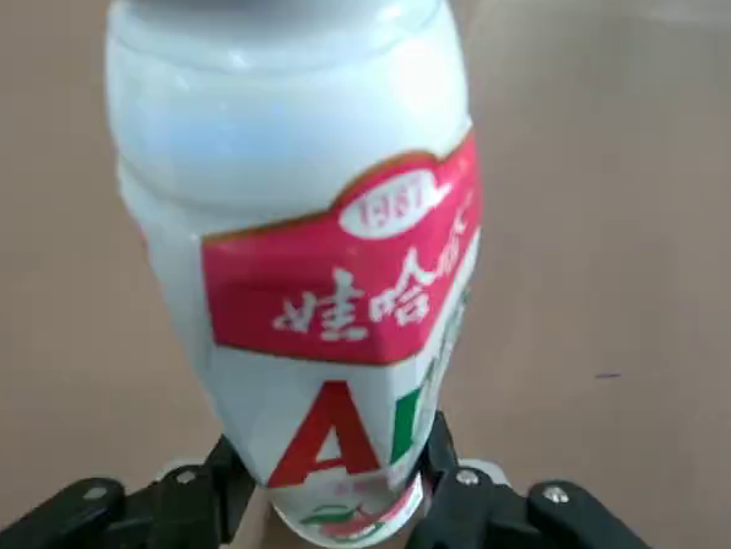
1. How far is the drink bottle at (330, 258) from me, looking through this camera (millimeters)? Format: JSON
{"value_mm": 59}
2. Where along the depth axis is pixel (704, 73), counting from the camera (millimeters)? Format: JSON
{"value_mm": 359}
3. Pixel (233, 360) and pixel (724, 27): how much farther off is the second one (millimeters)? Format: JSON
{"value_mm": 330}
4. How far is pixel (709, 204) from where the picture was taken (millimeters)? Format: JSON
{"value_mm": 274}
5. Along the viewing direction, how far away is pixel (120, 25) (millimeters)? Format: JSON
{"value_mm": 54}
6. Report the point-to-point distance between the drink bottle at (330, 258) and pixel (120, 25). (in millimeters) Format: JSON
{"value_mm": 36}
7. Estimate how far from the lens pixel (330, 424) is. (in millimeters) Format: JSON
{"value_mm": 84}
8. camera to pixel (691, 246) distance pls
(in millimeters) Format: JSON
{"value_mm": 255}
